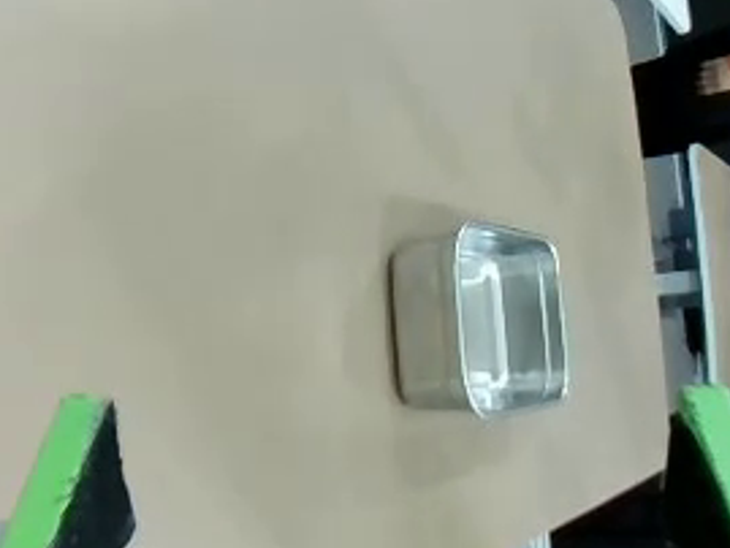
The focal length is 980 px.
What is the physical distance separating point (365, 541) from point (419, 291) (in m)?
0.16

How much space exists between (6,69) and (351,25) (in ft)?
0.97

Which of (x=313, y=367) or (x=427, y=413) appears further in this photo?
(x=427, y=413)

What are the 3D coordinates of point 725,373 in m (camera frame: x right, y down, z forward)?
(0.792, 0.233, 2.076)

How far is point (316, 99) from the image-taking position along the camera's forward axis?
23.20 inches

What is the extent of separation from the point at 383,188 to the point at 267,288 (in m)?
0.15

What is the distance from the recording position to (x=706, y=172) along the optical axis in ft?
7.02

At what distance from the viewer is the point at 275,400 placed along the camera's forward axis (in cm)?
52.7

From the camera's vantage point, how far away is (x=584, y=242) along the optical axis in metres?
0.98

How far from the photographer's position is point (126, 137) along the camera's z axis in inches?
17.74

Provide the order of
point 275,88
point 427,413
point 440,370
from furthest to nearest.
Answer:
point 427,413 > point 440,370 > point 275,88

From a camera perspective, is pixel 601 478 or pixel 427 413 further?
pixel 601 478

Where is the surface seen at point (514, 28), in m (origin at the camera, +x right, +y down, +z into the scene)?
(0.139, -0.227, 0.889)

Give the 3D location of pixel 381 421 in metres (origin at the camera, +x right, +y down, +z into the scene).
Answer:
(0.010, 0.093, 0.616)

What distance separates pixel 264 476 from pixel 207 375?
0.224 ft

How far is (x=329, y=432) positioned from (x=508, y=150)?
1.196 feet

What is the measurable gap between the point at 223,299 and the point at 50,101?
0.14 metres

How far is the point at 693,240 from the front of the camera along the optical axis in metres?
2.06

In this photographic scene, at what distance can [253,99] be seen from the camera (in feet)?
1.76

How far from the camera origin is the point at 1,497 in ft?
1.22

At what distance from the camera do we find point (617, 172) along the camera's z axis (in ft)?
3.64

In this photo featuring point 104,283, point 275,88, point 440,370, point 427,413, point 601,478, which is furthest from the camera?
point 601,478
